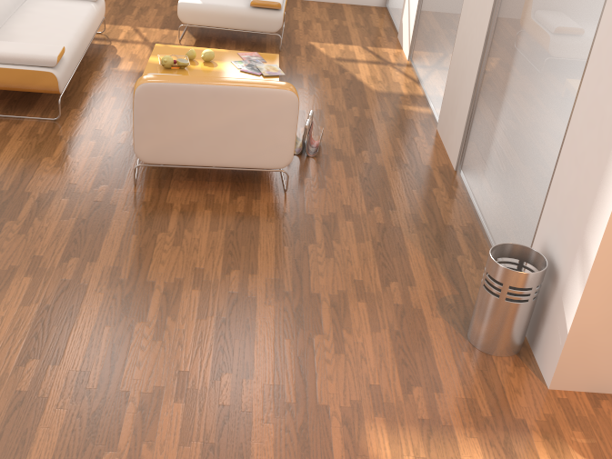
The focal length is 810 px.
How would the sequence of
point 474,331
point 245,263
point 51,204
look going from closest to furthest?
point 474,331, point 245,263, point 51,204

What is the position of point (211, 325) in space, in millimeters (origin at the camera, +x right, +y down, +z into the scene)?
(-426, 434, 3601)

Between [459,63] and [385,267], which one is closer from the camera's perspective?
[385,267]

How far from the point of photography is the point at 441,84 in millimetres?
6012

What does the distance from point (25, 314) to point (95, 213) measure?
976mm

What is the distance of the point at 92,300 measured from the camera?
3.67 metres

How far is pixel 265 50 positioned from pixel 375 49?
3.41 ft

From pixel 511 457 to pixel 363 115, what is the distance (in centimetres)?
341

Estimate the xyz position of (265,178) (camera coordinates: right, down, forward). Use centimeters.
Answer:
(-25, -31, 495)

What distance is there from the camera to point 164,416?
3.06 meters

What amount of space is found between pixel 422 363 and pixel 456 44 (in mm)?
2791

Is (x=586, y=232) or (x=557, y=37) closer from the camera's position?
(x=586, y=232)

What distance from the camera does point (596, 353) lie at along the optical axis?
11.1ft

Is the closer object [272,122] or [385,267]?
[385,267]

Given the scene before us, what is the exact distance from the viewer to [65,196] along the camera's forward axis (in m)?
4.49

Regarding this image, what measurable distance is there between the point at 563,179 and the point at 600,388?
35.8 inches

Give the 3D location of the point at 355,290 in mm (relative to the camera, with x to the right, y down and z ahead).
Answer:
(240, 301, 3981)

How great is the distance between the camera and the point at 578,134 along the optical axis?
3420 millimetres

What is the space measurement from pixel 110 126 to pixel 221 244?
5.37 ft

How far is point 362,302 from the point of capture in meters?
3.90

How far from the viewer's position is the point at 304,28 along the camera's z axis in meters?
7.85

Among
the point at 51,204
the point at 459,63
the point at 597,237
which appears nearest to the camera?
the point at 597,237

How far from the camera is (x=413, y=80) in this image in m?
6.84
